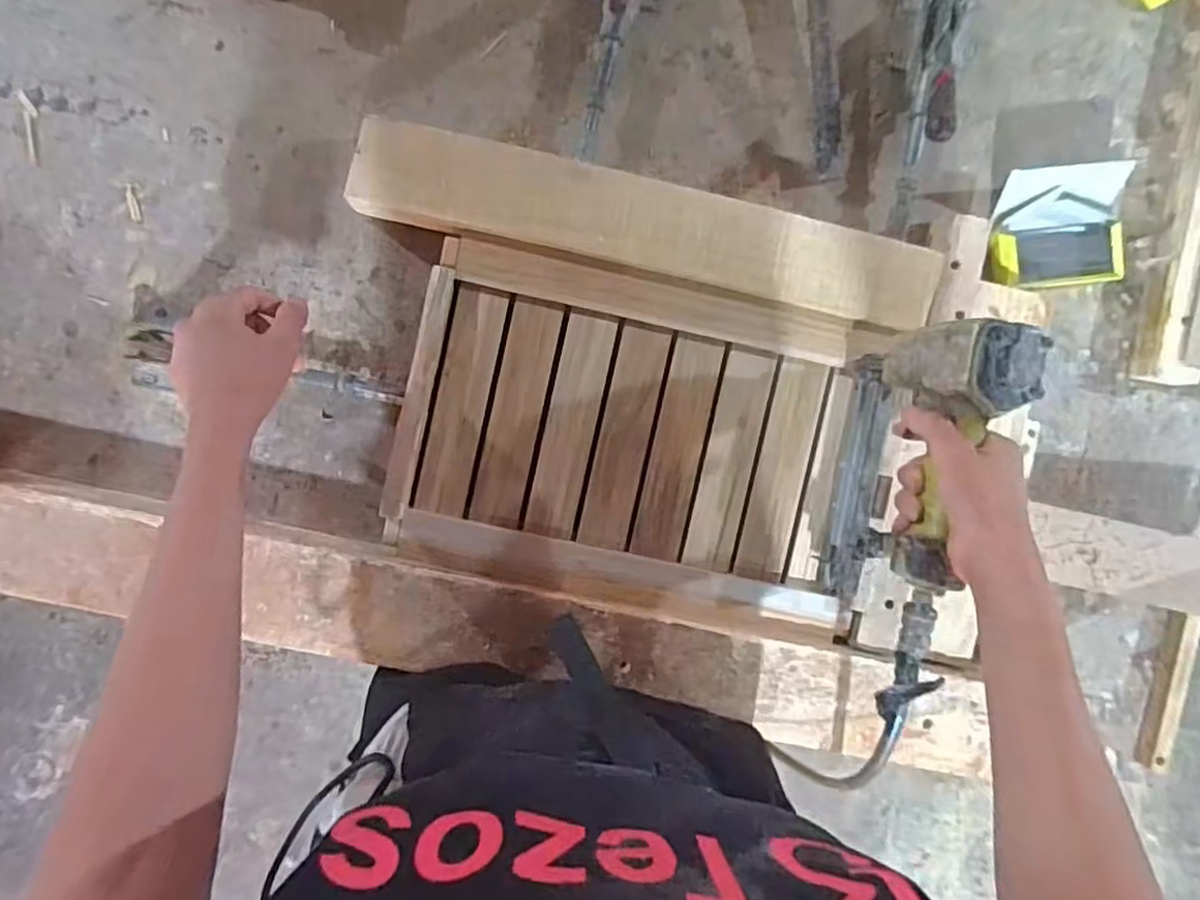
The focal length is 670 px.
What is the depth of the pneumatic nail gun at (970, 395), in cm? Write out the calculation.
Endpoints: (1034, 325), (894, 684)
True size ~ 30.6 cm
Size in the image = sqrt((1034 - 894)**2 + (684 - 325)**2) = 385 px
Depth = focal length * true size / size in the image = 670 * 30.6 / 385 = 53.3 cm
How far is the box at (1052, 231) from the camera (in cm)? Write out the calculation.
Endpoints: (990, 227), (1122, 227)
True size ~ 13.0 cm
Size in the image = 1122 - 990 = 132 px
Depth = focal length * true size / size in the image = 670 * 13.0 / 132 = 66.0 cm
